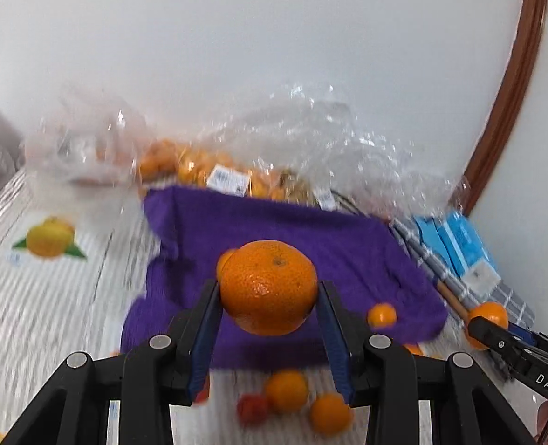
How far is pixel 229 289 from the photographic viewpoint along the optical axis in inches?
4.31

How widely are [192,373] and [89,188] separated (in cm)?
33.6

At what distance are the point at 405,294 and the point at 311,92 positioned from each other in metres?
0.36

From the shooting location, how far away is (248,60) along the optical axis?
0.41m

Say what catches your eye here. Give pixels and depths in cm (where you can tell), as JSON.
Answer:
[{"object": "tablecloth", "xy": [17, 310]}, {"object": "red fruit", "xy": [251, 408], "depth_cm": 16.9}, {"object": "purple towel", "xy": [283, 235]}]

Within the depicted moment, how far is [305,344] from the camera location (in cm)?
21.2

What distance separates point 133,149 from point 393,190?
0.49 meters

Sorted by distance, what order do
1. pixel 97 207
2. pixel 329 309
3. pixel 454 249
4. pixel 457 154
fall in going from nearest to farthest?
pixel 329 309 → pixel 97 207 → pixel 454 249 → pixel 457 154

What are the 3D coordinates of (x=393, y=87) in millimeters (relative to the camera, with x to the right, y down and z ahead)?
(241, -268, 494)

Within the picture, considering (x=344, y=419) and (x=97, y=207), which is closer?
(x=344, y=419)

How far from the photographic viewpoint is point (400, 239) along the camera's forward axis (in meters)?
0.43

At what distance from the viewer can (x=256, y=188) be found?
41.3 cm

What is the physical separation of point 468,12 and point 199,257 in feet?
2.44

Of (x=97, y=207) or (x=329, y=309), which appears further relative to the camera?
(x=97, y=207)

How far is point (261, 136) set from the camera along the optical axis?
462 mm

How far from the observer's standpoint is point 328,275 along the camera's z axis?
34.5 cm

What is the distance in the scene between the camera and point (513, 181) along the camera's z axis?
1.813ft

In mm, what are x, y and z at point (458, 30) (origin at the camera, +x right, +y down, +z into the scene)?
(417, -423, 431)
